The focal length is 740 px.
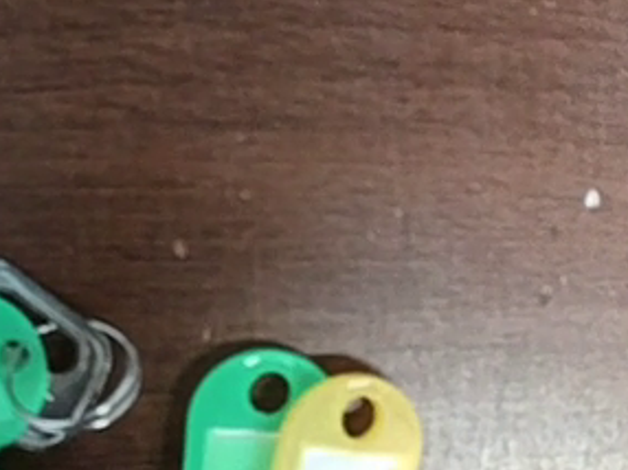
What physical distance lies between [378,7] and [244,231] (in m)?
0.037

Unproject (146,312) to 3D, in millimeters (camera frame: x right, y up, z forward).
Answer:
(-23, -10, 97)

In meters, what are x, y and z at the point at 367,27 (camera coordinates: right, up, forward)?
(0.008, 0.029, 0.102)

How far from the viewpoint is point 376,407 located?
10.1 centimetres

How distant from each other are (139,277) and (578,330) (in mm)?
69

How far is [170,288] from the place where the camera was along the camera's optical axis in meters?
0.098

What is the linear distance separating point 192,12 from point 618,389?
0.090 meters

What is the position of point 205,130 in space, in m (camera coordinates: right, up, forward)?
(-0.014, 0.014, 0.097)

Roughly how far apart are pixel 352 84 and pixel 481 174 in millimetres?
23

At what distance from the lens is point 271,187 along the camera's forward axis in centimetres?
10.0

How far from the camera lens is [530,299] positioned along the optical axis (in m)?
0.111

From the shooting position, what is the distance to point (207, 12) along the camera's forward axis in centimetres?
9.6

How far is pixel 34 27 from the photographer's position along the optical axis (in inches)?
3.56

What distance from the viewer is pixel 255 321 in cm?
10.1

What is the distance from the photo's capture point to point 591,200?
11.3cm

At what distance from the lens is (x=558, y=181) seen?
4.37 inches

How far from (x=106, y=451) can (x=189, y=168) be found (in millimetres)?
41
